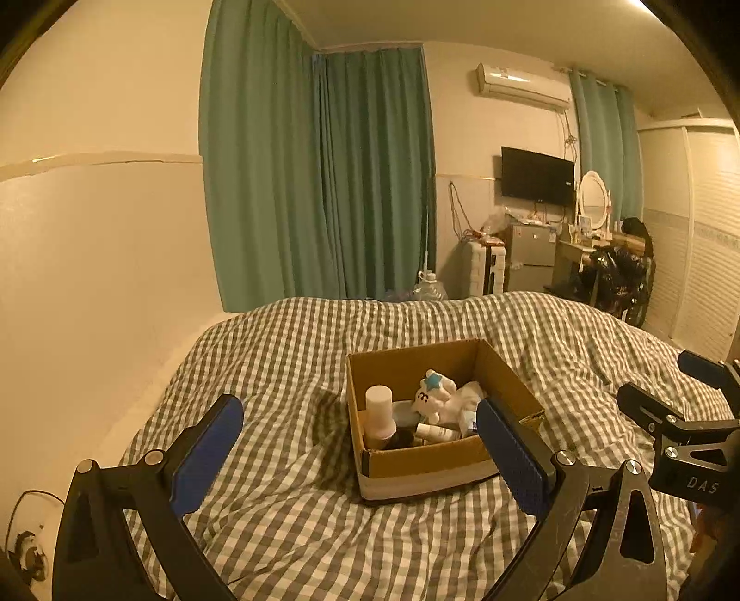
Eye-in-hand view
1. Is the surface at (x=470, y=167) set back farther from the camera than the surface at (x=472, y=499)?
Yes.
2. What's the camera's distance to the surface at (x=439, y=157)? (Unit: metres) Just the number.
1.99
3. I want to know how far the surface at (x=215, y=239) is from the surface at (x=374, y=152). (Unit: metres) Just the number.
1.70
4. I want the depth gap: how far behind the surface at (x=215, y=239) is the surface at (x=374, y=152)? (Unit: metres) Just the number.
1.14
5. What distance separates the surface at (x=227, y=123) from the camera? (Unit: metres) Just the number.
0.88
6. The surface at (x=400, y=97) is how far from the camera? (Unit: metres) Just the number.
1.85
